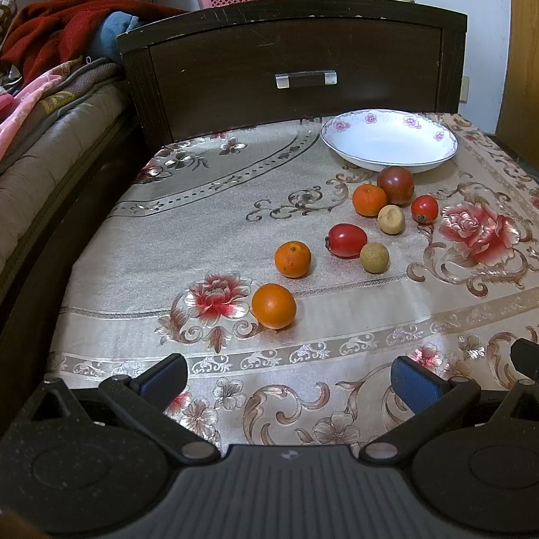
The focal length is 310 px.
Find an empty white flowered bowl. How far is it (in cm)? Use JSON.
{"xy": [388, 138], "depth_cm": 40.4}
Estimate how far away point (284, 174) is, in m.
0.377
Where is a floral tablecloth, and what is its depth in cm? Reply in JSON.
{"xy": [211, 228], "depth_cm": 32.0}
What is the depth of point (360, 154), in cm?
38.0
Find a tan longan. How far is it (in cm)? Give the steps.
Location: (374, 257)
Edges: (374, 242), (374, 274)
Span in pixels = 274 - 242 = 32 px
Real span ≈ 2.7 cm
Distance = focal length · real span / span in pixels = 310 · 2.7 / 32 = 26.2 cm
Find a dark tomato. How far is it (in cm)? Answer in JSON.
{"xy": [395, 185], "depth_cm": 29.7}
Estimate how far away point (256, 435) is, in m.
0.185
